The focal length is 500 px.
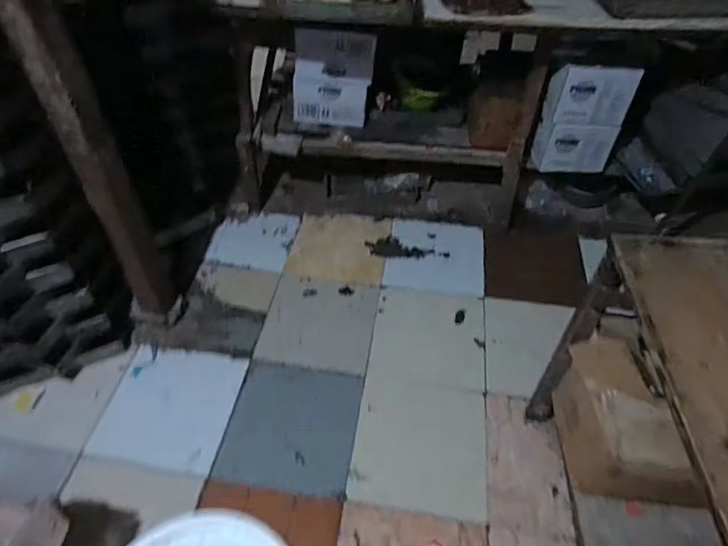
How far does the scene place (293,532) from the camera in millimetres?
1382

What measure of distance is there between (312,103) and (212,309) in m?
0.973

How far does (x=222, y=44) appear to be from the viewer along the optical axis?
239.1 centimetres

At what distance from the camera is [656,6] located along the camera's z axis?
1726mm

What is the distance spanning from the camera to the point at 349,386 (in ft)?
5.588

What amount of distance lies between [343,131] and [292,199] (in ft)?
1.428

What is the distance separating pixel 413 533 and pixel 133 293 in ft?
3.955

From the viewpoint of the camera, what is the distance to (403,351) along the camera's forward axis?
179.8 cm

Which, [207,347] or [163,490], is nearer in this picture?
[163,490]

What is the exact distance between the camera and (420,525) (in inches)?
54.57

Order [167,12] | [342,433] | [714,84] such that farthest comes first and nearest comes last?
[167,12] > [714,84] > [342,433]

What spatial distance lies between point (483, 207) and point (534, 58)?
648mm

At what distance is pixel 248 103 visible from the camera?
2.080m

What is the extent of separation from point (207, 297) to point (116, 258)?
14.82 inches

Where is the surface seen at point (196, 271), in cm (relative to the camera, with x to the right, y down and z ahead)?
(-68.3, -0.9, 203.1)

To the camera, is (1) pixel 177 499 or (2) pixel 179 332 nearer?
(1) pixel 177 499

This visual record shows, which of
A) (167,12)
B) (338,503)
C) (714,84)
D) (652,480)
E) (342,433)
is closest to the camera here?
(652,480)

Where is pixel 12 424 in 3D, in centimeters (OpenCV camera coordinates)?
(-114.8, 49.1, 164.8)

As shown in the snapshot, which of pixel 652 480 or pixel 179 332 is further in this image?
pixel 179 332

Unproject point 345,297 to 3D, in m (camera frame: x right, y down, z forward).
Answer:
(-0.074, 0.094, 1.957)

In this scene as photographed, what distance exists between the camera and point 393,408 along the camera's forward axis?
5.481ft

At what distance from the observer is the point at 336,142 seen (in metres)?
2.143

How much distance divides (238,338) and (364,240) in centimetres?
71.2
